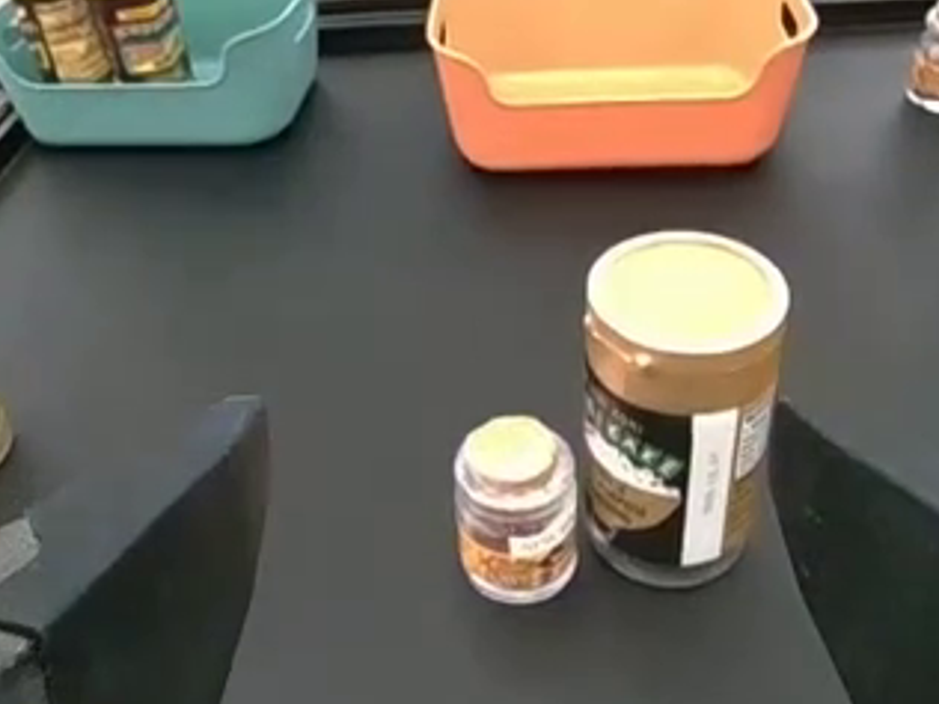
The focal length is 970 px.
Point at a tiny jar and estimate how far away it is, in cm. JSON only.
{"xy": [515, 509], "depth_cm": 30.9}
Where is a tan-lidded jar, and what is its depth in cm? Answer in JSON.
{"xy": [687, 405], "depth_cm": 28.0}
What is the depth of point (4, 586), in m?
0.06
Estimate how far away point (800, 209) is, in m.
0.51
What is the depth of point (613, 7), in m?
0.62
